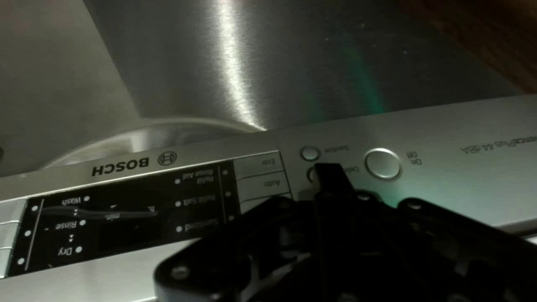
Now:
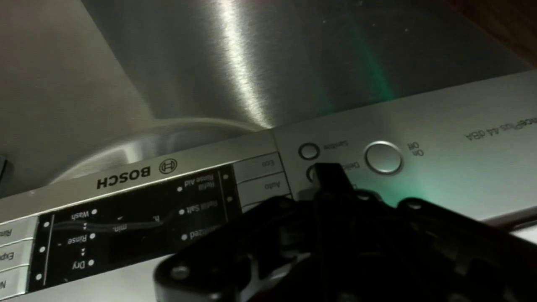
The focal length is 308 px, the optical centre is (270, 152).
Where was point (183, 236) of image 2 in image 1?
[178, 228]
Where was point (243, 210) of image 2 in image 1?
[242, 207]
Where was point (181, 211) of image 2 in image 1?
[177, 203]
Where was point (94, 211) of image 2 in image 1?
[86, 198]
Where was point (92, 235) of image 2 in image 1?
[82, 222]
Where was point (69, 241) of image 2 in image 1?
[57, 226]
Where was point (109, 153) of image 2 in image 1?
[106, 142]
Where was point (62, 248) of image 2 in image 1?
[49, 233]
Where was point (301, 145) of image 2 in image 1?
[303, 147]
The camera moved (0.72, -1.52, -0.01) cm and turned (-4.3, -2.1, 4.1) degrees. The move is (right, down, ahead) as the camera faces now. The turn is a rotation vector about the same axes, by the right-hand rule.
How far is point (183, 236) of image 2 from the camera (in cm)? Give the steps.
Match in image 1: (178, 228)
Lens distortion: small
With the camera's turn undone = (178, 228) rotated by (4.3, 2.1, -4.1) degrees = (196, 209)
Parallax in y = 209 − 236 = -27 px
Pixels from centre = 209 − 152 = 57 px
Depth = (focal length × move down − pixels from centre × move ahead) ÷ parallax = (308 × (-1.52) − 57 × (-0.01)) ÷ (-27) = (-468.16 − (-0.57)) ÷ (-27) = -467.59 ÷ (-27) = 17.3 cm
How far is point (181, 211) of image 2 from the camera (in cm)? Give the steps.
Match in image 1: (177, 203)
Lens distortion: small
With the camera's turn undone = (177, 203) rotated by (4.3, 2.1, -4.1) degrees = (193, 185)
Parallax in y = 185 − 211 = -26 px
Pixels from centre = 185 − 152 = 33 px
Depth = (focal length × move down − pixels from centre × move ahead) ÷ parallax = (308 × (-1.52) − 33 × (-0.01)) ÷ (-26) = (-468.16 − (-0.33)) ÷ (-26) = -467.83 ÷ (-26) = 18.0 cm
